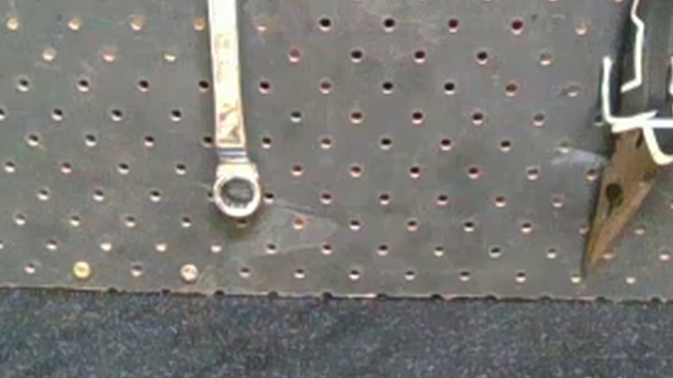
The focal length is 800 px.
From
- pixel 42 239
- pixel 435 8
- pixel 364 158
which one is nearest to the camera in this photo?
pixel 435 8

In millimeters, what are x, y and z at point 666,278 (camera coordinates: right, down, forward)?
(156, 43, 375)

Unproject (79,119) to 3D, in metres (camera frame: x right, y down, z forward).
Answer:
(-0.113, -0.031, 0.350)

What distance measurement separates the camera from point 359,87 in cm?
34.0

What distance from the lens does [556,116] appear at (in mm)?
342

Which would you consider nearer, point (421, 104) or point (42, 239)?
point (421, 104)

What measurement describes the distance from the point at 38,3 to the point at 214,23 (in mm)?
75

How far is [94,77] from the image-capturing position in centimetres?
34.2

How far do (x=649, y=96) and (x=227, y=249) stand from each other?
0.648 ft

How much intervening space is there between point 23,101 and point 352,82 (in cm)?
14.4

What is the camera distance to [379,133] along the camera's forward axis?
0.35 m

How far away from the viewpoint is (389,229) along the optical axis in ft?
1.21

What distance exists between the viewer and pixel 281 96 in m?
0.34

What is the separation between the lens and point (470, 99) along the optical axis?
0.34 metres

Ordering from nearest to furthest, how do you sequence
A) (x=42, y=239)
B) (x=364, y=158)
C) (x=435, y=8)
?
(x=435, y=8) → (x=364, y=158) → (x=42, y=239)

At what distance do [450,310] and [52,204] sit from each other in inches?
7.59

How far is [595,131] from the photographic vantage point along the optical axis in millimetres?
345

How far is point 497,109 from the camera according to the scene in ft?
1.12

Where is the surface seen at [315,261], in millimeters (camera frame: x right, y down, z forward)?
(-10, 35, 378)

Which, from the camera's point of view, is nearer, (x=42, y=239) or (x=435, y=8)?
(x=435, y=8)

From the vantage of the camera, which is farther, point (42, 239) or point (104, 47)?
point (42, 239)

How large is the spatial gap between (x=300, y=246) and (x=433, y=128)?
0.08 m

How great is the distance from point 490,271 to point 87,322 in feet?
0.62
